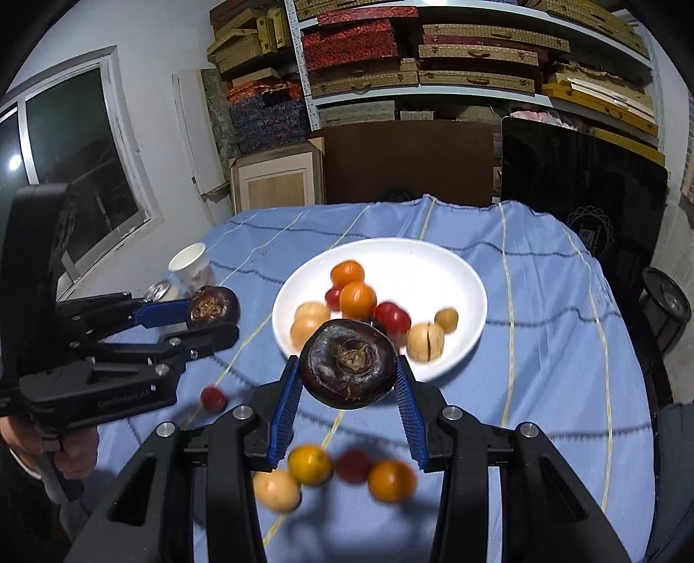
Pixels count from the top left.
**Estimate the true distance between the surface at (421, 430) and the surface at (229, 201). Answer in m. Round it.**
1.82

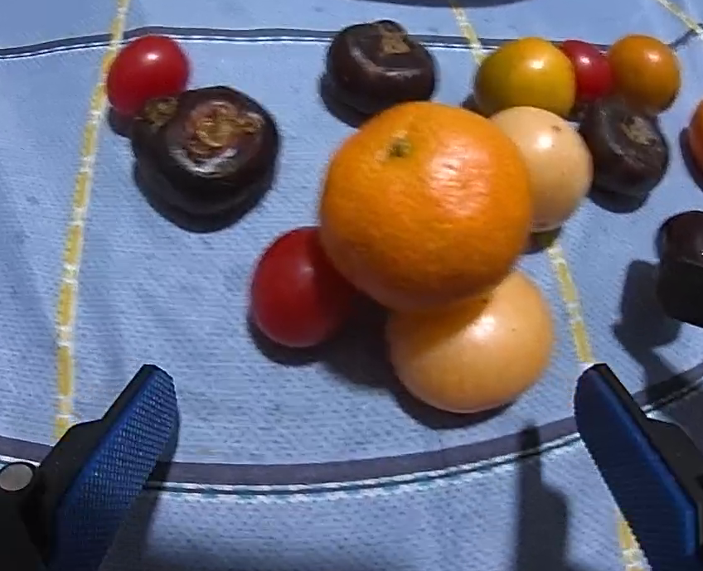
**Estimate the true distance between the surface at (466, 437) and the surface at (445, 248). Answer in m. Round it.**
0.07

